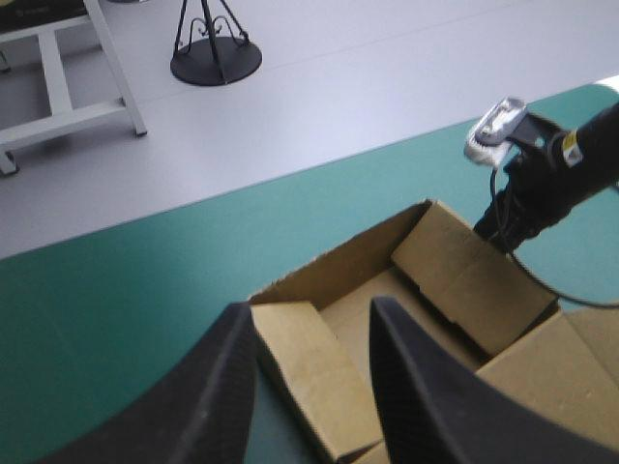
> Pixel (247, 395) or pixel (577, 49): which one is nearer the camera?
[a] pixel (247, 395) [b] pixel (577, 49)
[a]
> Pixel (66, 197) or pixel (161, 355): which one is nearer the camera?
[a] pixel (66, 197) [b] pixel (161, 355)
[b]
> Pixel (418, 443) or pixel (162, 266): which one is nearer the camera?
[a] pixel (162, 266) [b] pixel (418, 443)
[b]
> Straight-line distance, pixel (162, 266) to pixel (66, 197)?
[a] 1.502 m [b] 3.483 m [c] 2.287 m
[a]
